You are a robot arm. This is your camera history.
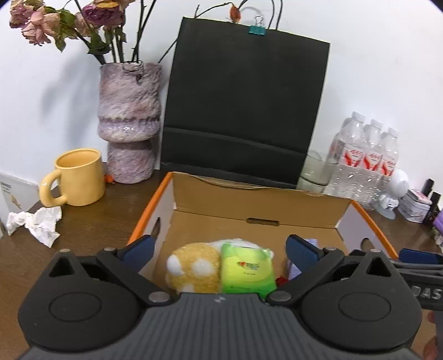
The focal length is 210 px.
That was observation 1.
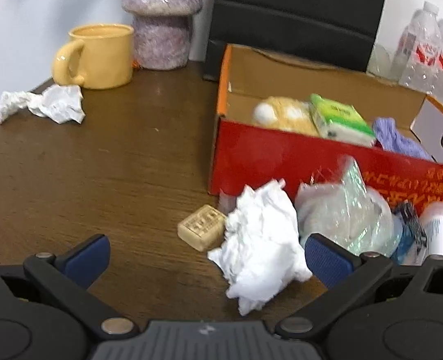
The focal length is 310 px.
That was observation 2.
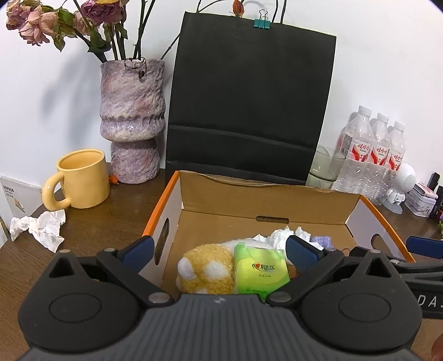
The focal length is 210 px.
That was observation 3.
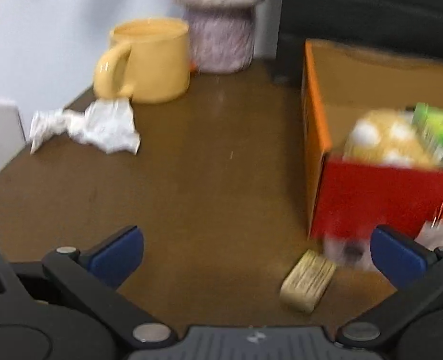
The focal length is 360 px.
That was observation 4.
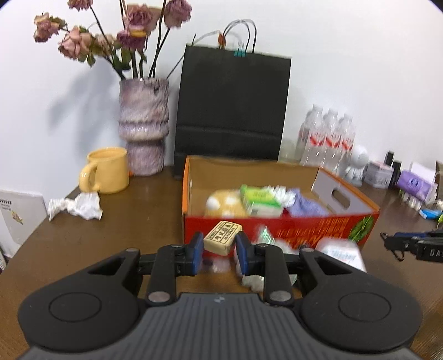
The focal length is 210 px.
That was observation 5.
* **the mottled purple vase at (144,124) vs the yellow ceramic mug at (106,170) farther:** the mottled purple vase
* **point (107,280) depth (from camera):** 6.2 centimetres
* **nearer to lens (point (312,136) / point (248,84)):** point (248,84)
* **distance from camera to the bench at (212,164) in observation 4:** 31.1 centimetres
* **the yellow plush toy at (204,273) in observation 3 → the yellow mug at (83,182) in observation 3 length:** 25.3 centimetres
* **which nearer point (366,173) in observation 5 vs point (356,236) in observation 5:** point (356,236) in observation 5
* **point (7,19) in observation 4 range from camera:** 60.6 centimetres
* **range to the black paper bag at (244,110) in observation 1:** 32.3 centimetres
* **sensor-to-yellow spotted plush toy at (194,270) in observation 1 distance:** 18.1 centimetres
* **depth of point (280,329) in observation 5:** 4.4 centimetres
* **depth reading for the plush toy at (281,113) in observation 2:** 26.9 centimetres
